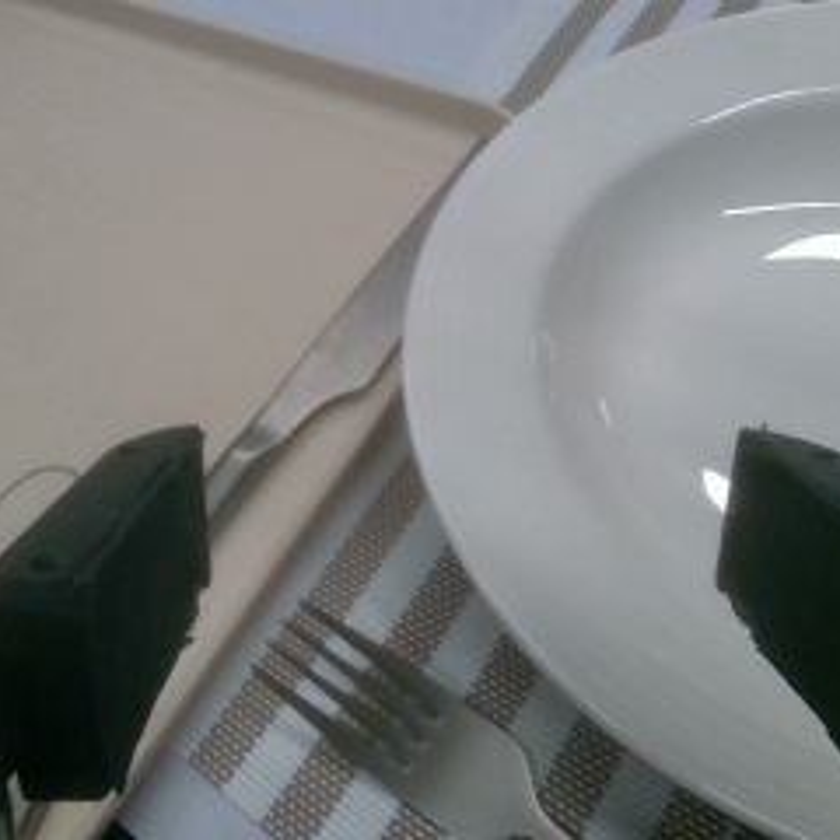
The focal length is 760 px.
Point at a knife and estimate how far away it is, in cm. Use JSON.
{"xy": [351, 348], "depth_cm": 21.0}
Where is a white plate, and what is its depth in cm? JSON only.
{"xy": [789, 236], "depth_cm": 19.8}
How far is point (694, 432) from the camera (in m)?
0.179
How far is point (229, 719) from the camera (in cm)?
17.3
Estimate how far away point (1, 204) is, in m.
0.267
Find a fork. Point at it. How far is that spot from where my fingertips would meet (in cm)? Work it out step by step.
Where the fingertips would meet: at (453, 478), depth ≈ 11.2 cm
Fork: at (414, 736), depth ≈ 16.6 cm
Forward = object depth − fingertip depth = 16.6 − 11.2 = 5.4 cm
Right of the fingertips ≈ -0.4 cm
Down from the fingertips ≈ 6.0 cm
Straight-line distance = √(forward² + right² + down²) = √(5.4² + (-0.4)² + 6.0²) = 8.1 cm
